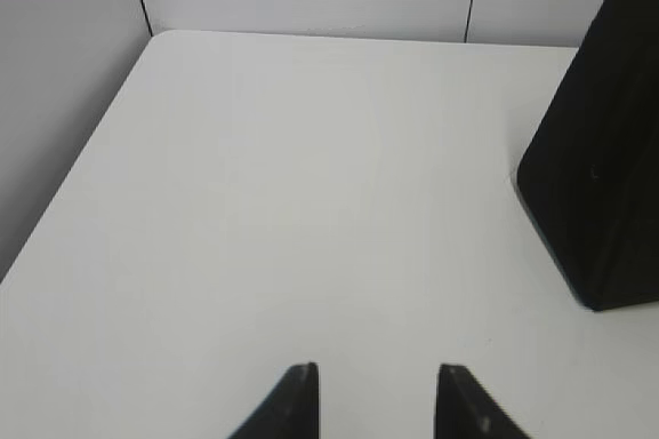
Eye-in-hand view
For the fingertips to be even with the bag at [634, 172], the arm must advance 24.8 cm.
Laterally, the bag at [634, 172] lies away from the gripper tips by 16.4 cm to the right.
